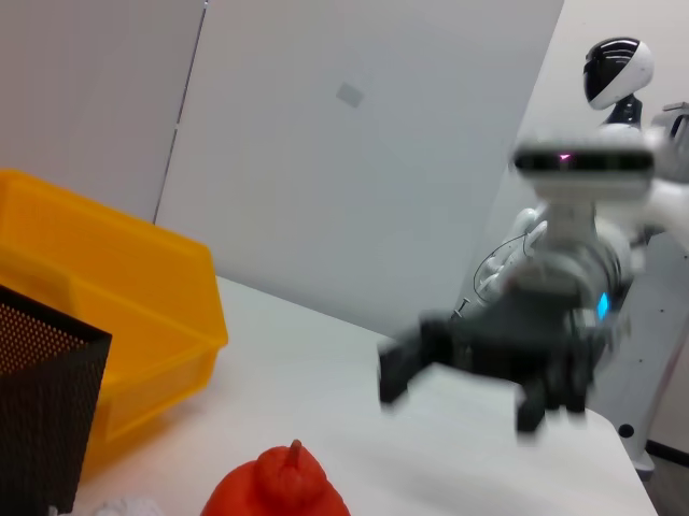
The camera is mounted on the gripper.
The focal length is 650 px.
Operator: Compute the depth of the point at [463, 18] in camera coordinates.
Robot: Around 74.9 cm.
Operator: distance from camera to the point at [294, 45]?
Robot: Around 78.0 cm.
Operator: Is the gap between the camera and the point at [441, 226] smaller than 50 cm?
Robot: No.
